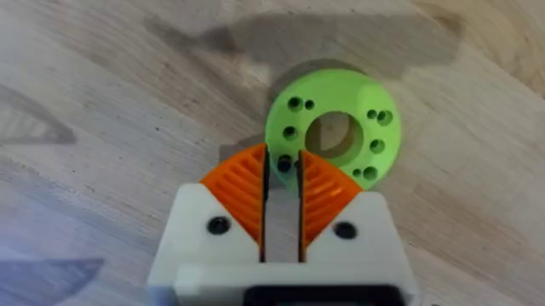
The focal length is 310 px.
1. depth from camera for the spot at pixel (213, 200)
1. 15.3 cm
2. 23.3 cm
1
2. Say how far the spot at pixel (470, 85) is from the spot at pixel (213, 200).
1. 19.4 cm
2. 8.9 cm
3. 42.1 cm
4. 4.1 cm
1
3. What's the distance to the spot at pixel (470, 85) from the camera position?
1. 22.0 cm
2. 12.2 cm
1
4. the depth at the spot at pixel (24, 104)?
1. 11.0 cm
2. 41.0 cm
3. 21.3 cm
4. 5.7 cm
3
5. What is the depth value of the spot at pixel (247, 216)?
1. 14.5 cm
2. 30.3 cm
3. 132.2 cm
4. 63.3 cm
1
6. Which of the spot at pixel (264, 82) and the spot at pixel (436, 241) is the camera farther from?
1. the spot at pixel (264, 82)
2. the spot at pixel (436, 241)
2
